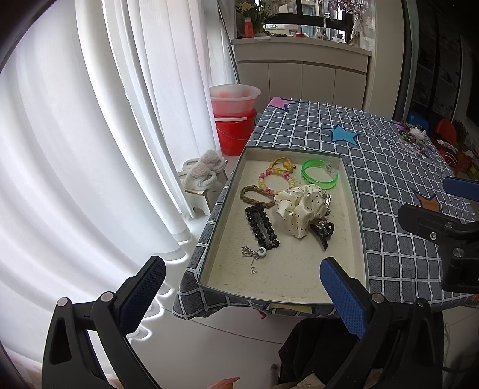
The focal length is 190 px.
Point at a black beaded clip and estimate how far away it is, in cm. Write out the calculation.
Location: (260, 223)
Opposite edges: (253, 231), (271, 223)
Size in the image = sqrt((271 - 253)^2 + (231 - 223)^2) = 20 px
Physical size ≈ 2.9 cm
Depth = focal length * physical size / size in the image = 190 * 2.9 / 20 = 27.6 cm
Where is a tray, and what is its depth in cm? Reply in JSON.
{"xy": [286, 277], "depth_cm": 22.8}
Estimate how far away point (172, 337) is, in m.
0.64
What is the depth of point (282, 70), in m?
1.26
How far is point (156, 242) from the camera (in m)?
0.71
